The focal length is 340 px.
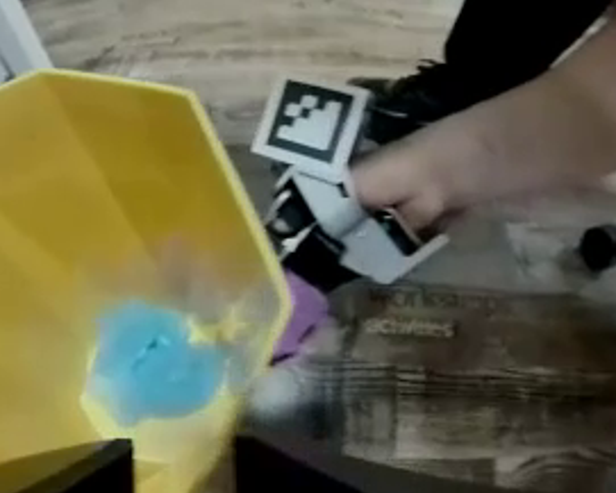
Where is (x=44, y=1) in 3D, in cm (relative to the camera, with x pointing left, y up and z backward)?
(78.3, 86.7, -78.9)

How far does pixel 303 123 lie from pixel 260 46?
20.56 inches

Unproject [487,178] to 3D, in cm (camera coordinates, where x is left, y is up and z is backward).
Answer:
(-12.9, 4.8, -25.2)

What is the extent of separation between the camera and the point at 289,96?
23.8 centimetres

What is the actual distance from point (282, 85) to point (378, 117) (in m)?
0.31

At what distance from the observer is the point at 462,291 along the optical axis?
1.429 feet

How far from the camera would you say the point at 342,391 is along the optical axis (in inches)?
13.91

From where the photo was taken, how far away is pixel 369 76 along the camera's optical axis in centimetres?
62.6

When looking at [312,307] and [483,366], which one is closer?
[312,307]

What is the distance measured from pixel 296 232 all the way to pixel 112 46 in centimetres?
70.3

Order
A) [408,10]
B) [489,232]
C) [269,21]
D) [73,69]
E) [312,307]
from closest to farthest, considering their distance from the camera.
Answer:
[312,307] → [489,232] → [73,69] → [269,21] → [408,10]

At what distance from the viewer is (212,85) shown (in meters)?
0.57

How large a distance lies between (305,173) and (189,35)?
633 millimetres

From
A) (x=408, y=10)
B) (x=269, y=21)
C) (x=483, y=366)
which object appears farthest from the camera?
(x=408, y=10)

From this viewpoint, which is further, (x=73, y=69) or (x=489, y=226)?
(x=73, y=69)

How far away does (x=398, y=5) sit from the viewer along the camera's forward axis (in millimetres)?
811

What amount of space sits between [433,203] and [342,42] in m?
0.56

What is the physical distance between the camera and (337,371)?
36.3 centimetres

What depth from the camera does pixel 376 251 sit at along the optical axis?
0.859ft

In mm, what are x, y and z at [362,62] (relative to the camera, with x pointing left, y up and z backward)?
(-118, 346, -649)

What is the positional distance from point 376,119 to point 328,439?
427mm

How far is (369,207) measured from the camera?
0.26 m

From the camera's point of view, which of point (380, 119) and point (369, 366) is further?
point (380, 119)
